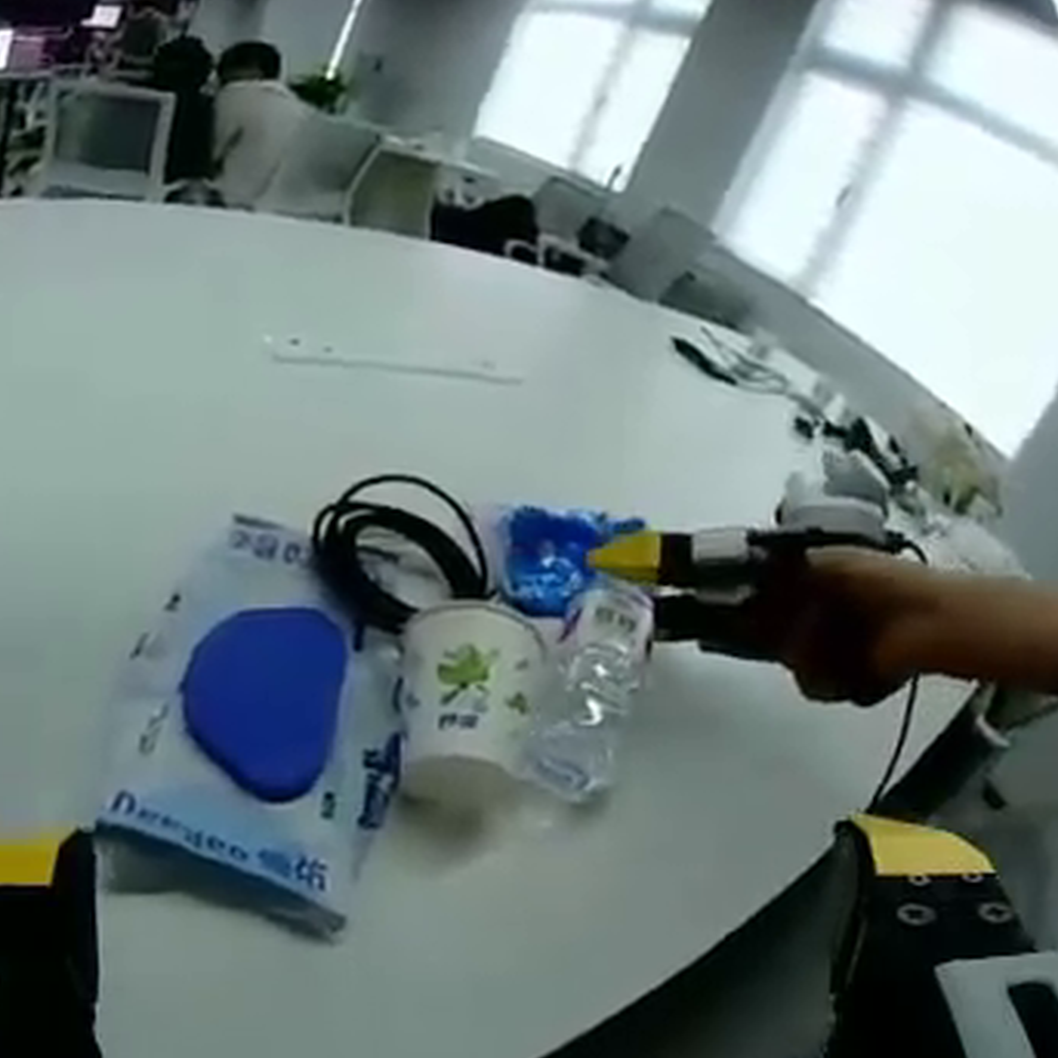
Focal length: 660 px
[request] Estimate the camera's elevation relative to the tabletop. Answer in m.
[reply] 0.261
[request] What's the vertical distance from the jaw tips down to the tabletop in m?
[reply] 0.149
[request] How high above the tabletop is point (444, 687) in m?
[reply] 0.051
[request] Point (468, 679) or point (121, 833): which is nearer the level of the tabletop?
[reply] point (121, 833)
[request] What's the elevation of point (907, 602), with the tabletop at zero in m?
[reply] 0.154
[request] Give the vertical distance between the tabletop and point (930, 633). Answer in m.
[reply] 0.151
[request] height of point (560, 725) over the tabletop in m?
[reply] 0.031
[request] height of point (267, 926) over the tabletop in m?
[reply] 0.000
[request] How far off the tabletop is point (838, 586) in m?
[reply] 0.132
